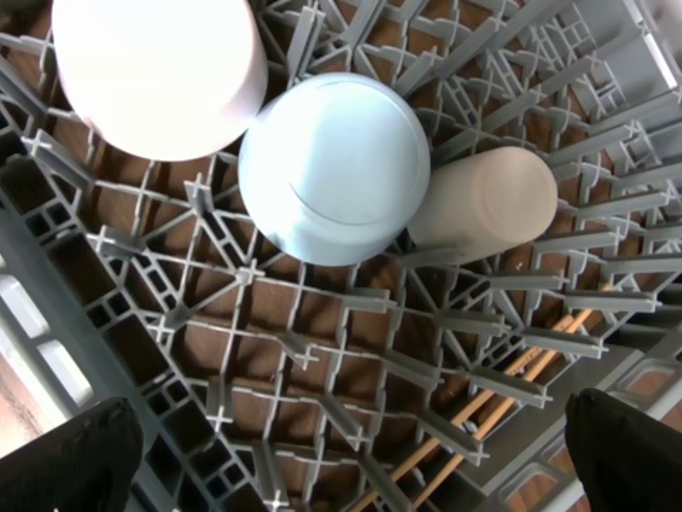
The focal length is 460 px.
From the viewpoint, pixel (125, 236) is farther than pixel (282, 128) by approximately 0.042 m.
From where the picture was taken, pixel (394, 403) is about 0.344 m away.
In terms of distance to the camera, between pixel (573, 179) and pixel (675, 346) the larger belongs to pixel (573, 179).
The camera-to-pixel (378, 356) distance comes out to 0.338 m.
